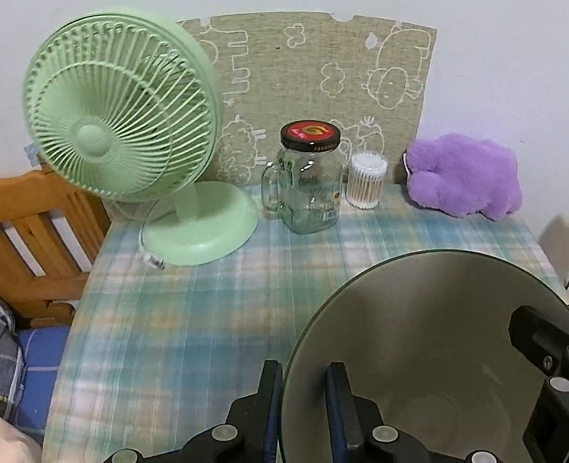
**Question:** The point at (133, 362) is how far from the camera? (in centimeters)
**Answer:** Estimated at 30.9cm.

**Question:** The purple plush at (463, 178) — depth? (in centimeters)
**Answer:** Close to 45.0cm.

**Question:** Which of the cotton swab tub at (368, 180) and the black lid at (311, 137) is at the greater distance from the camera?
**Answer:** The farther one is the cotton swab tub.

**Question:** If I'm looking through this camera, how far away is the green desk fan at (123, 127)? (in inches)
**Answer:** Maybe 9.4in.

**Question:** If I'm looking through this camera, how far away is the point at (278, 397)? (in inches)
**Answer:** 3.7in from the camera.

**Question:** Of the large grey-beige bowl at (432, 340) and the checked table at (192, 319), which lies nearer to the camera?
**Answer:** the large grey-beige bowl

